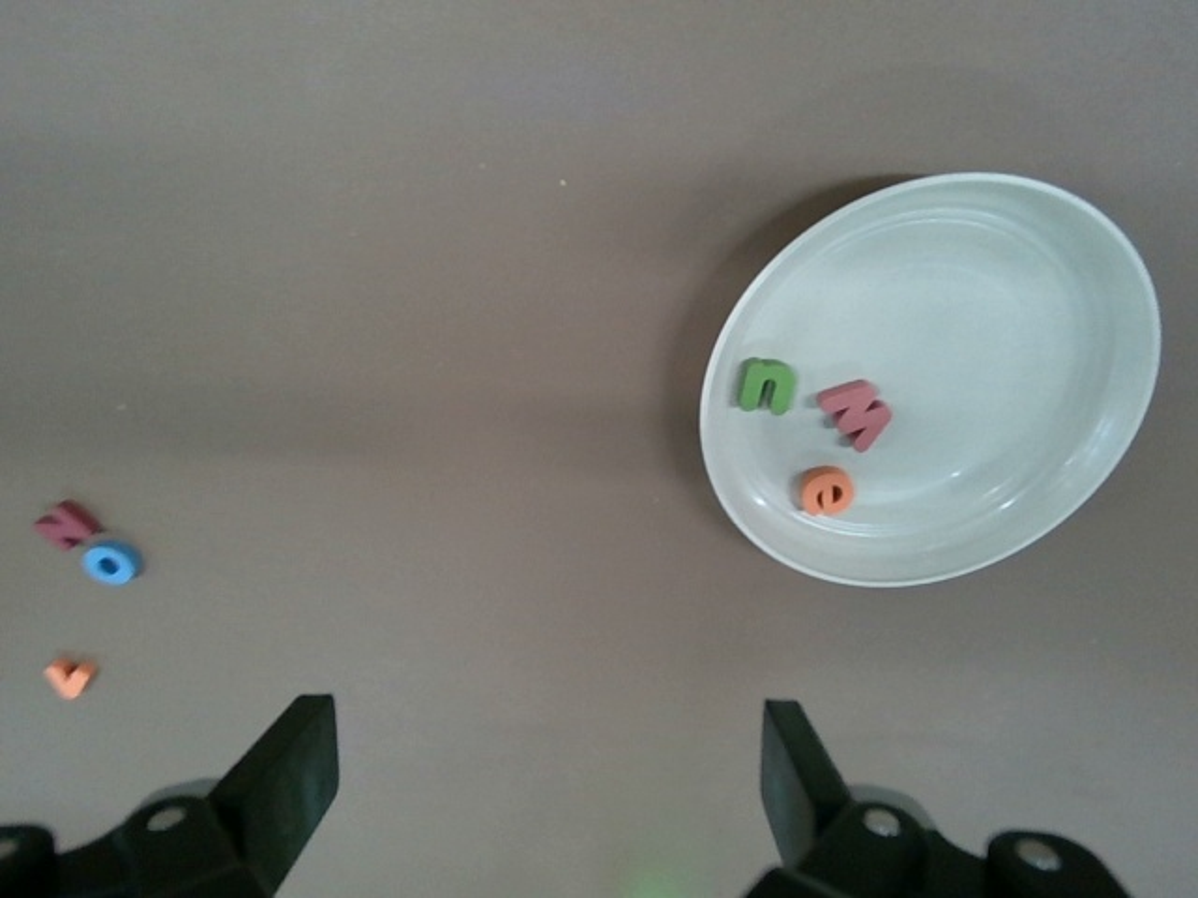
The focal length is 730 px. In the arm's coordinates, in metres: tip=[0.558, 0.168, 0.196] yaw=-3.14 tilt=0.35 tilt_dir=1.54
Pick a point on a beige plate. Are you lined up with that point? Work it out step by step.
Beige plate: at (1011, 300)
Where the gripper would land: (580, 388)
Error right in the image ≈ 0.190 m
Error up in the image ≈ 0.044 m
Image right, in the arm's axes = (cos(yaw), sin(yaw)) = (cos(-3.14), sin(-3.14)) = (-1.000, -0.002)
Image up, in the arm's axes = (-sin(yaw), cos(yaw)) = (0.002, -1.000)
Move = error right * image right + error up * image up = 0.190 * (-1.000, -0.002) + 0.044 * (0.002, -1.000) = (-0.190, -0.044) m
New position = tip + move = (0.558, 0.168) + (-0.190, -0.044) = (0.368, 0.124) m
Distance to move = sqrt((-0.190)^2 + (-0.044)^2) = 0.195 m
Lined up (within 0.02 m)? 0.195 >= 0.02, so no
